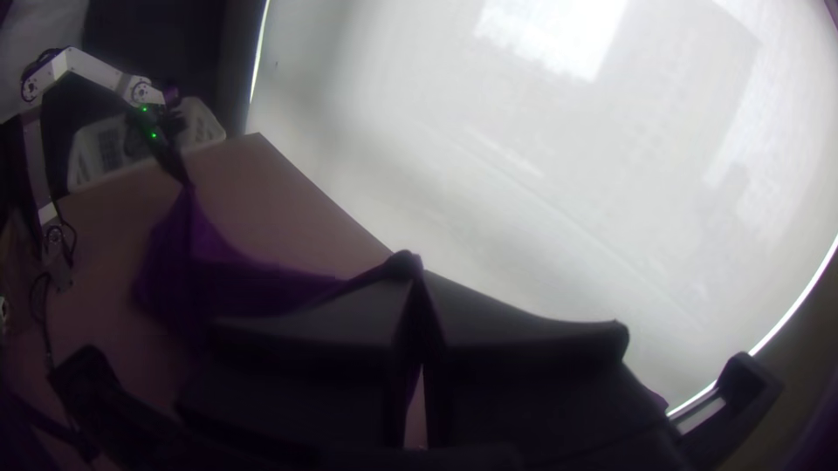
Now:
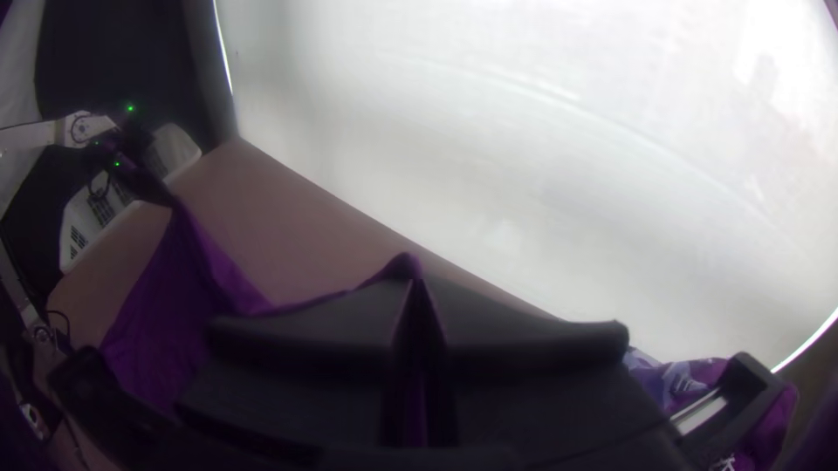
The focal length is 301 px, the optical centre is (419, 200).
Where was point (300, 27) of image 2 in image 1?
[343, 69]
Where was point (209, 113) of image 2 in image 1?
[219, 99]
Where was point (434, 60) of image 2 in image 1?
[436, 131]
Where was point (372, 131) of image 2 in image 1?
[375, 165]
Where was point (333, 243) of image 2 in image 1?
[335, 236]
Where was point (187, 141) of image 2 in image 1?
[212, 122]
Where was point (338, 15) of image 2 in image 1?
[377, 73]
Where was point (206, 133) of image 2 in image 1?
hidden
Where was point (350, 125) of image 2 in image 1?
[359, 155]
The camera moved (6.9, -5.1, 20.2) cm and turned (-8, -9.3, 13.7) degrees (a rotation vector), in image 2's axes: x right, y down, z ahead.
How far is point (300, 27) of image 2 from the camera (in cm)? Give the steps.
Same point in image 1: (343, 69)
Lens distortion: too large to triangulate
Depth: about 51.6 cm
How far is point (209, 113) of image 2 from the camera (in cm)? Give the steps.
Same point in image 1: (219, 99)
Lens distortion: too large to triangulate
Depth: about 118.3 cm
